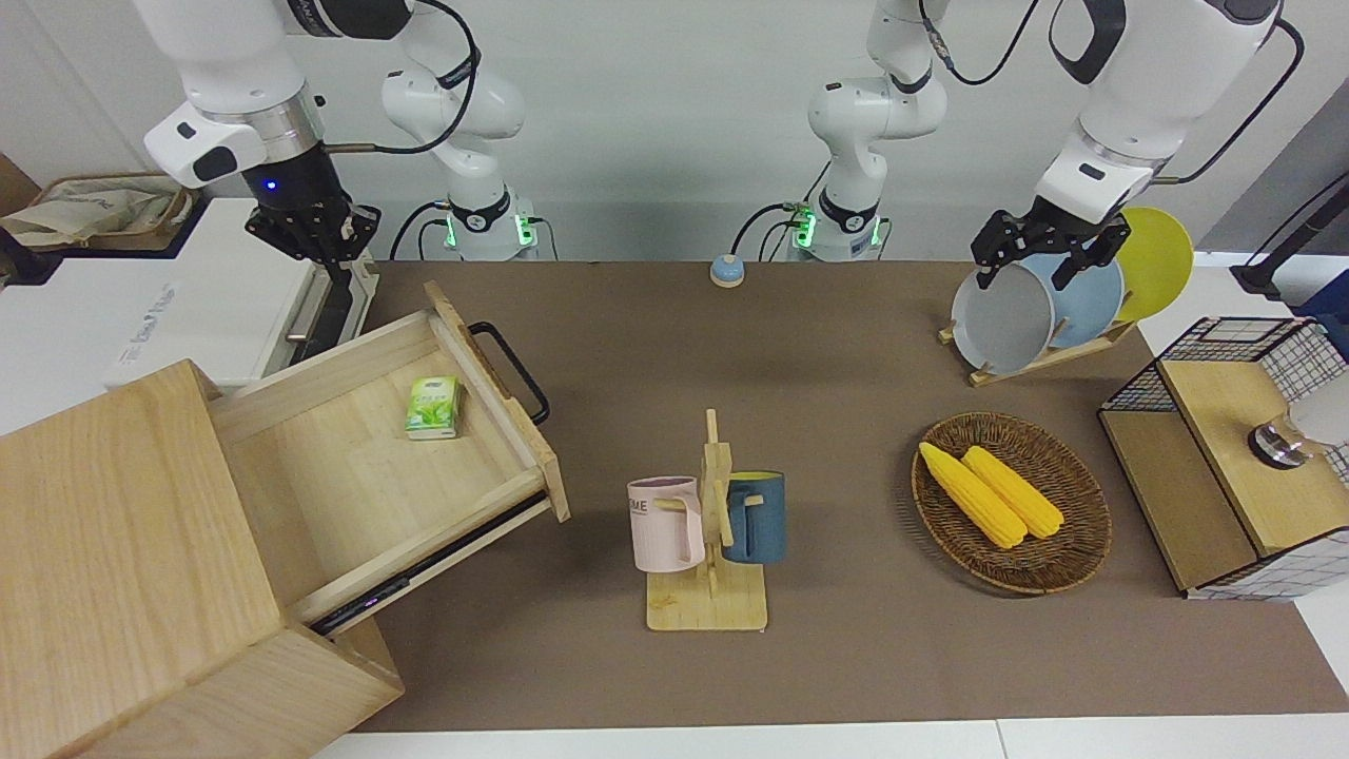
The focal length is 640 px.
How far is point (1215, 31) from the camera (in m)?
0.484
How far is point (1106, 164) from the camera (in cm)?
58.2
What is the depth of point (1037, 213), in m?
0.674
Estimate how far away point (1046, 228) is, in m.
0.683
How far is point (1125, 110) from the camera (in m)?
0.554
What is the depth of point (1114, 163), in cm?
58.0
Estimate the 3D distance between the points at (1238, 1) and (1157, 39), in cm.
4.9
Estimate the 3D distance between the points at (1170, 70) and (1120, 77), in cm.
3.9
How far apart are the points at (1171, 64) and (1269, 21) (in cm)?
6.2
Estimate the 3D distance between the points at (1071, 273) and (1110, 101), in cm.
23.2
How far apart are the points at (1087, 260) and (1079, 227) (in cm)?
9.9
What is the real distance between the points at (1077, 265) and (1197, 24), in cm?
28.6
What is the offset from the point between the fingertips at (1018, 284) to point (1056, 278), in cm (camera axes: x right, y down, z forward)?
4.3, -0.6, -0.4
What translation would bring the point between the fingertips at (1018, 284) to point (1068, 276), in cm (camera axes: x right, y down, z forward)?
4.5, -0.5, -2.4
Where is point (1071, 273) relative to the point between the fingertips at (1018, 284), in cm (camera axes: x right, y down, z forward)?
4.6, -0.8, -2.9
